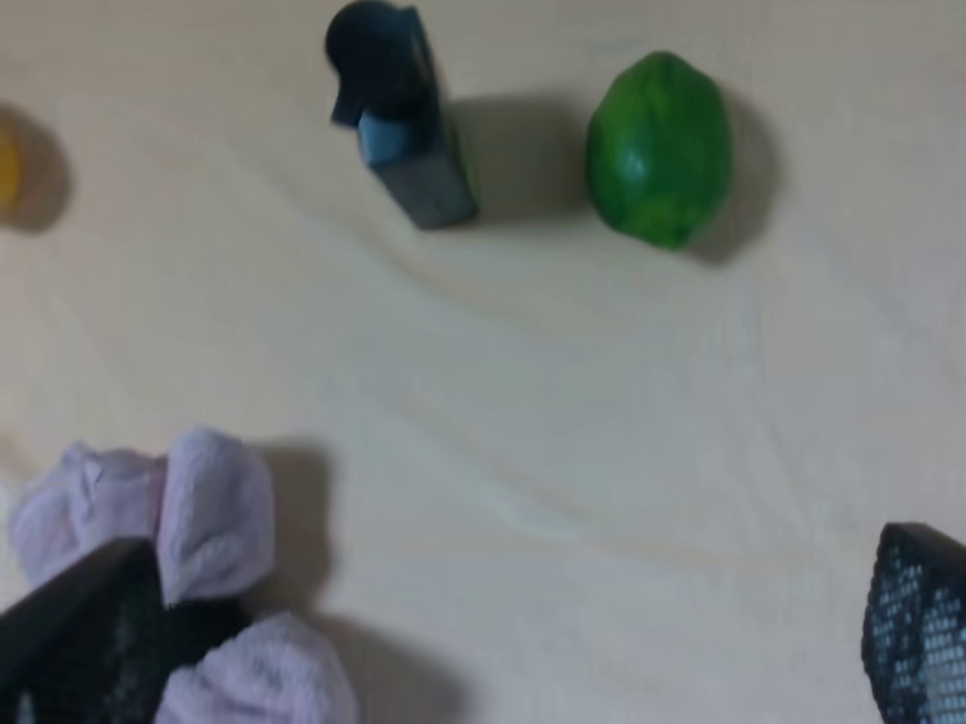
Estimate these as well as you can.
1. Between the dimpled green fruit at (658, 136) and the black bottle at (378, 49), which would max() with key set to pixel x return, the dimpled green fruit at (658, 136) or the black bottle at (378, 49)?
the dimpled green fruit
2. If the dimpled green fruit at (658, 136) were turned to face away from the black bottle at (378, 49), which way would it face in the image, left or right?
right
